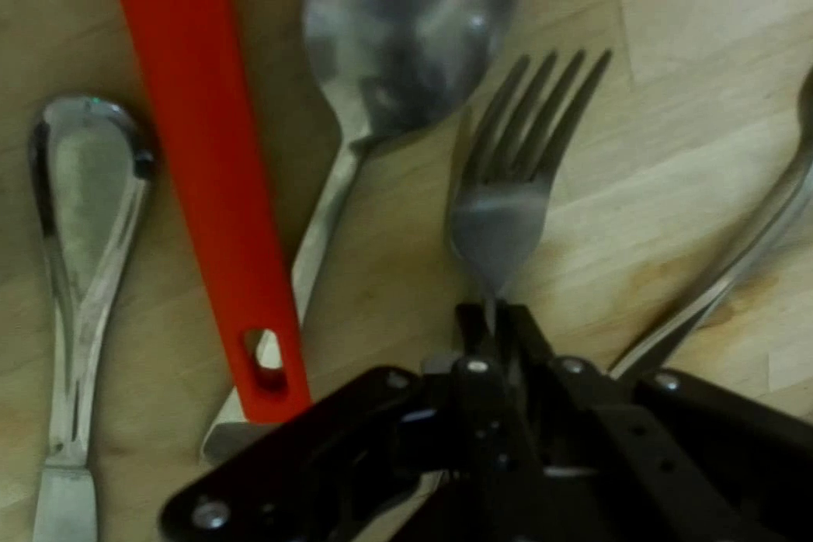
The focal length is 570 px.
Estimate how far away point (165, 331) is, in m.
0.161
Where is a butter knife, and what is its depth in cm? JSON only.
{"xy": [65, 498], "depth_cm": 18.9}
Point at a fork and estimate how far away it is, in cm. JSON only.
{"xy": [504, 213], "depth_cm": 15.1}
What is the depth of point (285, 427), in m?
0.105
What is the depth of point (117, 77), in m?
0.121
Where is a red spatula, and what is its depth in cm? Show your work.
Position in the image: (210, 178)
Opposite edges: (184, 215), (269, 192)
Apparent size = sqrt((269 - 184)^2 + (215 - 192)^2) = 88 px
True size ≈ 2.0 cm
Distance = focal length * true size / apparent size = 570 * 2.0 / 88 = 13.0 cm
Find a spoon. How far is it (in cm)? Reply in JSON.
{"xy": [413, 63], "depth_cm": 11.9}
